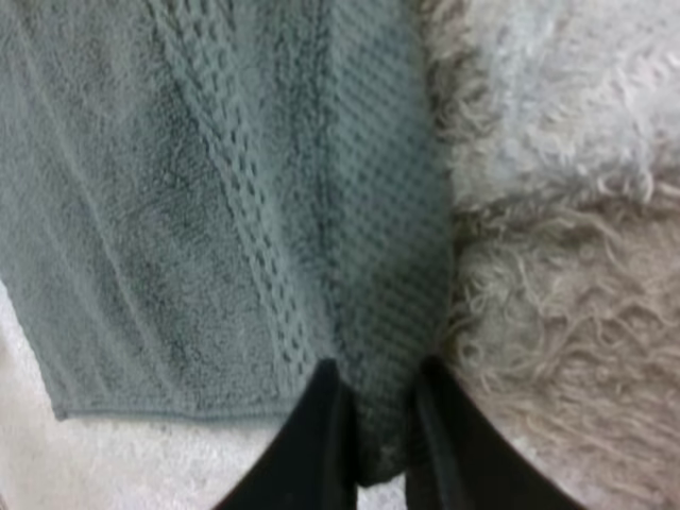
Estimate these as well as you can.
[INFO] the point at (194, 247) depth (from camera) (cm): 18.1
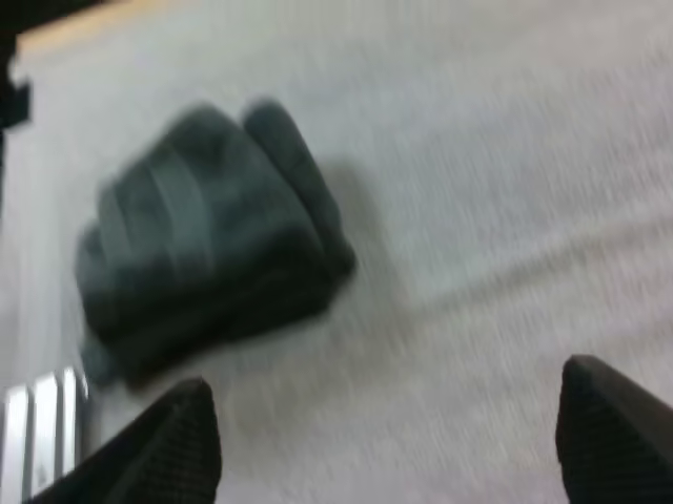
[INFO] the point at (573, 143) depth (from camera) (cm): 42.0
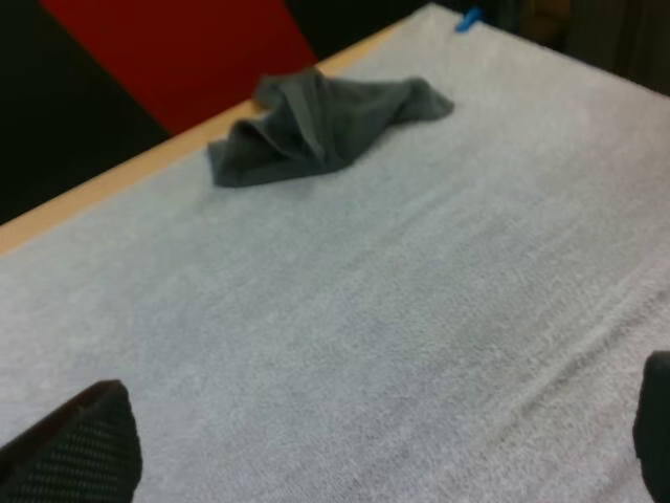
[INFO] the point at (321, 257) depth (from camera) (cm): 54.3
